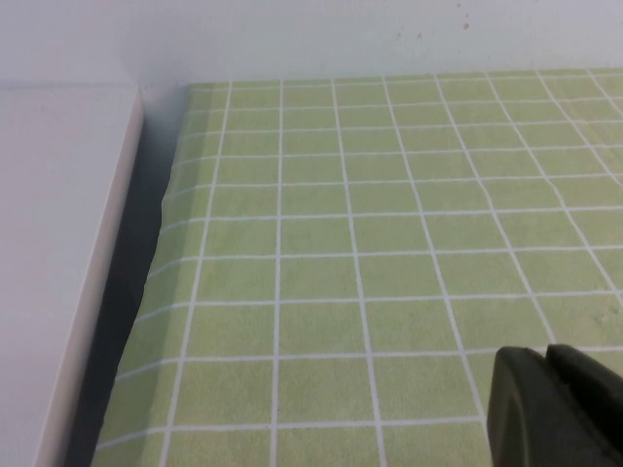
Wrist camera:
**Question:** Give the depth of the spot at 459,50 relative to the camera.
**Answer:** 55.9 centimeters

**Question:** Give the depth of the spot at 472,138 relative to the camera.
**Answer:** 47.7 centimeters

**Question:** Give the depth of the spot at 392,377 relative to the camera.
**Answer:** 29.8 centimeters

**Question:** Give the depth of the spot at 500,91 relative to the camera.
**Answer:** 53.9 centimeters

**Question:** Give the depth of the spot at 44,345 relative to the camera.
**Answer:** 31.8 centimeters

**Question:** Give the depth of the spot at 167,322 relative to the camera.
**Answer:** 32.9 centimeters

